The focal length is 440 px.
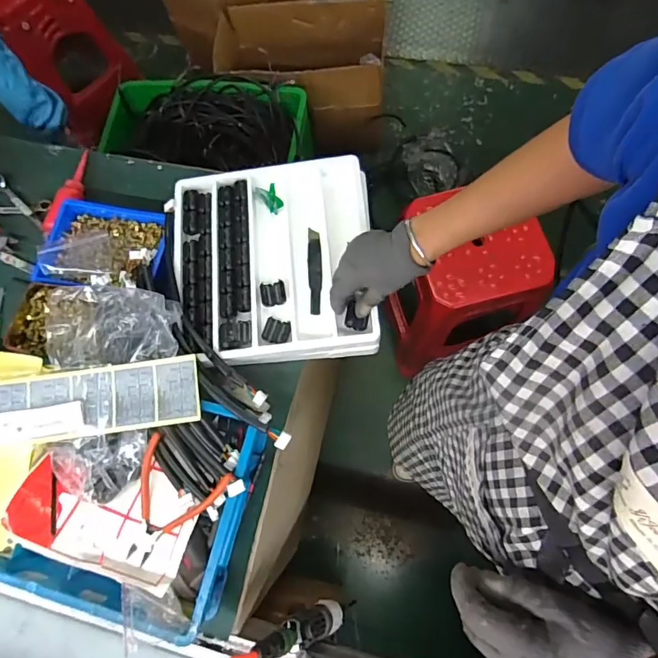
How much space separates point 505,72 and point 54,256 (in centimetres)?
186.0

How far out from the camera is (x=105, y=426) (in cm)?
56.2

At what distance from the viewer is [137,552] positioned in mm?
534

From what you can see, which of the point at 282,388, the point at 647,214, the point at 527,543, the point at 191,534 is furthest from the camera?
the point at 282,388

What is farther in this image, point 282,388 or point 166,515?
point 282,388

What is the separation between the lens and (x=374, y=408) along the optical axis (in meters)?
1.34

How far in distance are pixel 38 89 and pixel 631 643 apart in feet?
4.25

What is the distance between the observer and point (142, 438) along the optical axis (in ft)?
1.86

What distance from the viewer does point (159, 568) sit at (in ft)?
1.73

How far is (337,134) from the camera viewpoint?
5.063 feet

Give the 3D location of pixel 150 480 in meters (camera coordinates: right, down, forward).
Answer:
(-0.229, 0.194, 0.563)

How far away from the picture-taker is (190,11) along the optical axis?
5.149ft

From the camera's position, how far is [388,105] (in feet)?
5.74

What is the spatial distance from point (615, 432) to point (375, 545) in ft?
3.88

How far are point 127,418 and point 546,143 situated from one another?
0.58 m

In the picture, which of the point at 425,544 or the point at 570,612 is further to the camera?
the point at 425,544

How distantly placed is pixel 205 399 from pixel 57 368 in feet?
0.68

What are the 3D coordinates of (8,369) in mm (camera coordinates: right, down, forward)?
(-423, 53, 580)

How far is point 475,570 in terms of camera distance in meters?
0.38

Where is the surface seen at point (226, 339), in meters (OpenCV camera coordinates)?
(-0.143, 0.015, 0.614)

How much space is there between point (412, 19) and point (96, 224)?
1858 mm

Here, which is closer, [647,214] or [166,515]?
[647,214]

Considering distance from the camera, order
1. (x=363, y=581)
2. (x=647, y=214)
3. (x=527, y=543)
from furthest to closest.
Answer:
(x=363, y=581) > (x=527, y=543) > (x=647, y=214)
